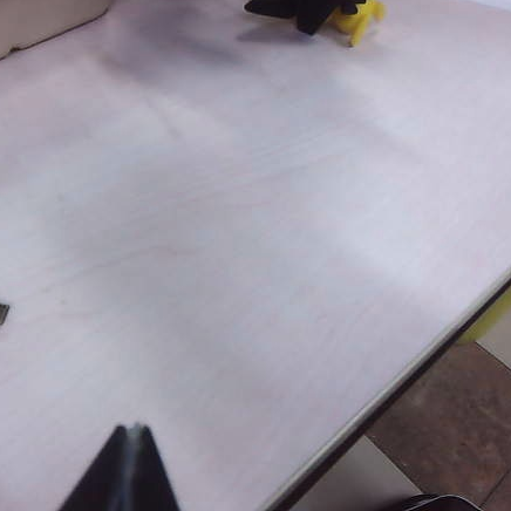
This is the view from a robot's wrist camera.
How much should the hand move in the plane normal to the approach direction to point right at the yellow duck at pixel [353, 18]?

10.0 cm to the right, 3.9 cm up

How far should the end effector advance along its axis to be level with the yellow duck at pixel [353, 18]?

approximately 25.6 cm

